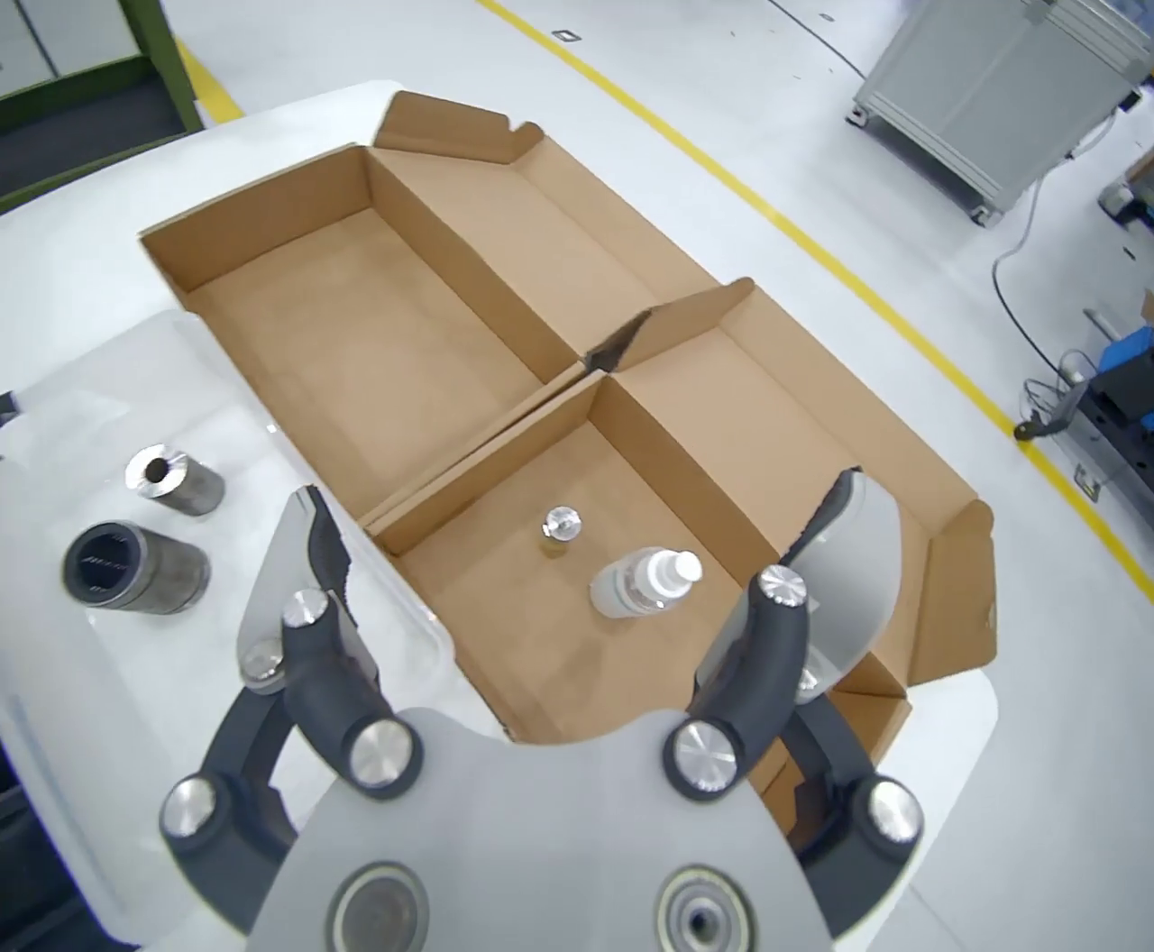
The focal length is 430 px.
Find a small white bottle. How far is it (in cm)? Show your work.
Position in the image: (645, 582)
Endpoints: (633, 552), (658, 613)
Size in the image = sqrt((658 - 633)^2 + (613 - 552)^2) = 66 px
Real size: about 3.8 cm
Distance from the camera = focal length * real size / size in the image = 430 * 3.8 / 66 = 24.8 cm
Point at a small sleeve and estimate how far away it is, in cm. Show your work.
Position in the image: (174, 482)
Endpoints: (165, 505), (186, 454)
Size in the image = sqrt((186 - 165)^2 + (505 - 454)^2) = 55 px
Real size: about 3.8 cm
Distance from the camera = focal length * real size / size in the image = 430 * 3.8 / 55 = 29.7 cm
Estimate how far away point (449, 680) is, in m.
0.299
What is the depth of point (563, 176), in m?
0.520
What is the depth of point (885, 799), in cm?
6.3
